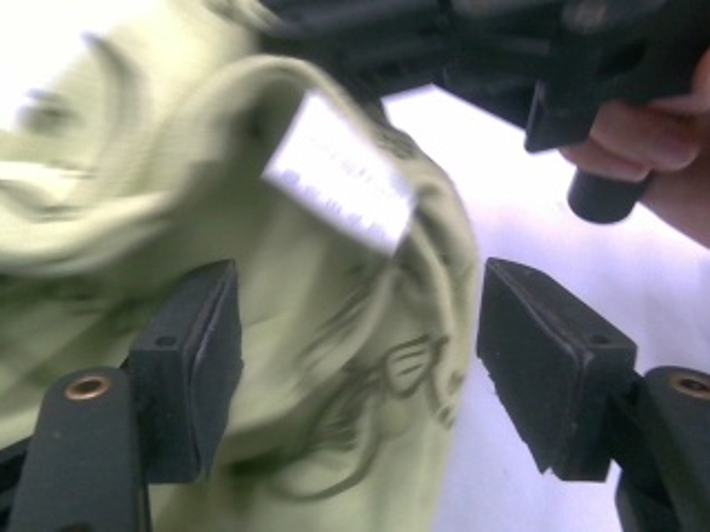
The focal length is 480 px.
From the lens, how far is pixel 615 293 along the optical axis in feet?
0.933

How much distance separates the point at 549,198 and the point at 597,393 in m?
0.284

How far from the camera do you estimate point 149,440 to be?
0.067 m

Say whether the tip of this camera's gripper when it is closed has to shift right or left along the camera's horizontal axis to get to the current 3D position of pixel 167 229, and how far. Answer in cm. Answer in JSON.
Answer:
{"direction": "left", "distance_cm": 3.7}

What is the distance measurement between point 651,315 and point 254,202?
0.843 feet

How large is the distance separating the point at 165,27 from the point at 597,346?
0.111 m

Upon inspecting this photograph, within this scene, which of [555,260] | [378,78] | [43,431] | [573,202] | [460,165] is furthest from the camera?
[460,165]

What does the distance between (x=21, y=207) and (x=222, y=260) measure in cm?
4.4

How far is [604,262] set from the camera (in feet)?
0.995

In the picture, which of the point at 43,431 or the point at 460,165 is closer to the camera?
the point at 43,431

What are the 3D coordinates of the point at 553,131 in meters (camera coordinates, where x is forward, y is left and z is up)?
(0.122, -0.048, 0.033)

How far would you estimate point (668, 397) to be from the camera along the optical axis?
65 mm

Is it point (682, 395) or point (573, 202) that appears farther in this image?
point (573, 202)

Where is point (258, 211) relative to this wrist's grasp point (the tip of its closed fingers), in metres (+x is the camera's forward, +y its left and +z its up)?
(0.002, 0.023, 0.020)

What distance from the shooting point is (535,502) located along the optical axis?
181 mm

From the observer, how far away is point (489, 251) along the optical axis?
0.266 meters

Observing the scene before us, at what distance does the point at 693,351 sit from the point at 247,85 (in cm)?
28.3

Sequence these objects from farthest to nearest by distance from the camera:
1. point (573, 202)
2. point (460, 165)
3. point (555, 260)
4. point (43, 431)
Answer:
point (460, 165) > point (555, 260) > point (573, 202) > point (43, 431)

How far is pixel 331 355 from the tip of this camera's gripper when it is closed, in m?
0.016

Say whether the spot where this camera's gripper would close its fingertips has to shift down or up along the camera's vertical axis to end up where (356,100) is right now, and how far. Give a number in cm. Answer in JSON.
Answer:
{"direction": "up", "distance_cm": 4.3}

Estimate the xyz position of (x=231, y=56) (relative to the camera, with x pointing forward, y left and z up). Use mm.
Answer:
(108, 28, 48)

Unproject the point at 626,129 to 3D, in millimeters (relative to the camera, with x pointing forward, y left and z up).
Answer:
(141, -76, 38)

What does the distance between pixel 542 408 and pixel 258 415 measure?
6.5 centimetres

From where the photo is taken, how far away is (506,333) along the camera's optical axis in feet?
0.300

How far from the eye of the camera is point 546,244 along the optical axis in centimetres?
29.2

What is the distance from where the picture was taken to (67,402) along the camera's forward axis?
59mm

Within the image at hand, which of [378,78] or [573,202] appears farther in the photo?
[573,202]
